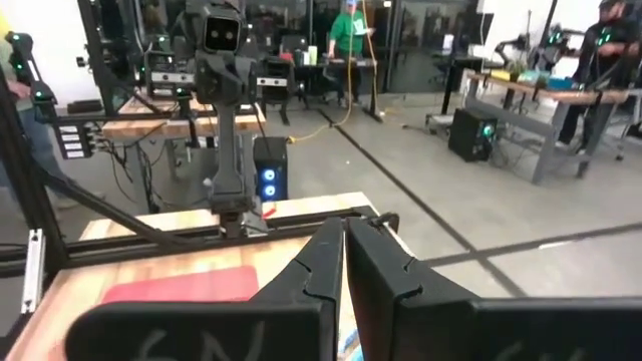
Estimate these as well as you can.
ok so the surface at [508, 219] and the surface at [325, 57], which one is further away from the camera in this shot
the surface at [325, 57]
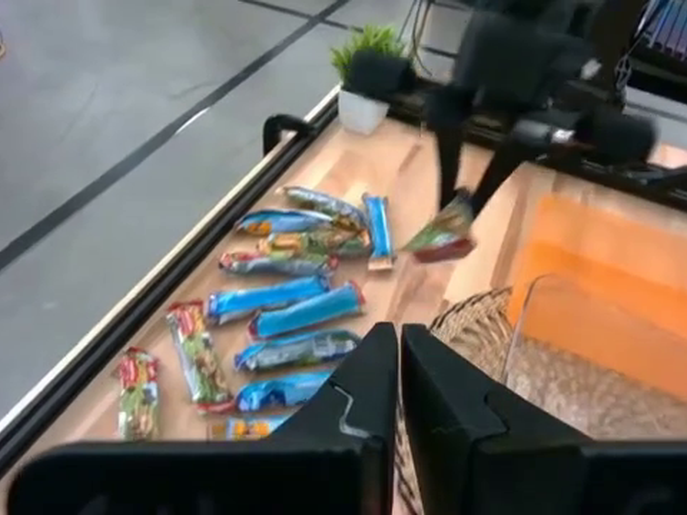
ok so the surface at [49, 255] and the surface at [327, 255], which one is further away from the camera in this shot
the surface at [49, 255]
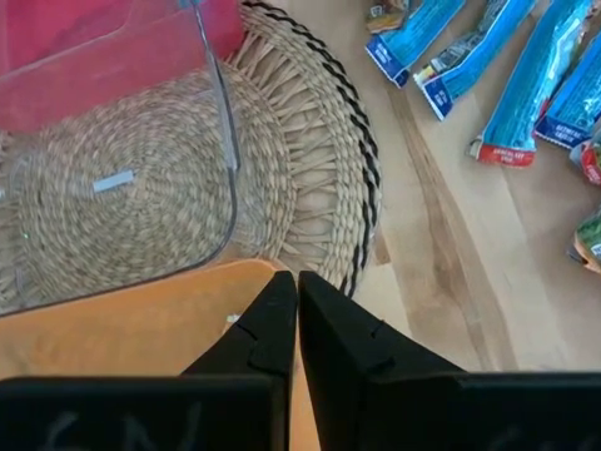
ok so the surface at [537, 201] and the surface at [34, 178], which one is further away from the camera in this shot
the surface at [34, 178]
